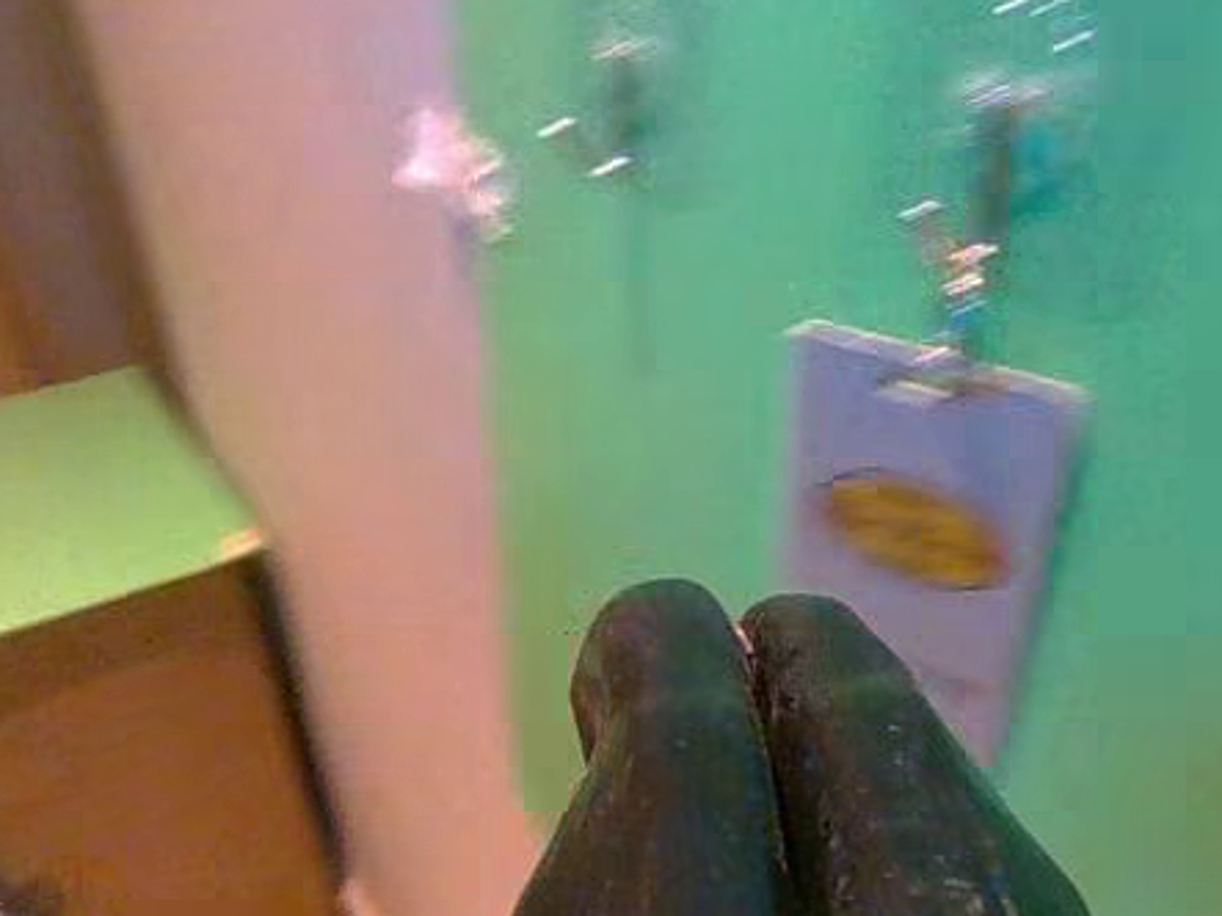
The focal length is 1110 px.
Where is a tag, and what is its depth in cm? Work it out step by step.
Location: (922, 522)
Opposite edges: (789, 514), (1044, 575)
Span in pixels = √((1044 - 789)² + (575 - 514)²) = 262 px
Physical span ≈ 4.9 cm
Distance from the camera = focal length × physical span / span in pixels = 1110 × 4.9 / 262 = 20.8 cm
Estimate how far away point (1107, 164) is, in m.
0.152
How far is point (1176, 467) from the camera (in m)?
0.158
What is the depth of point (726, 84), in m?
0.208
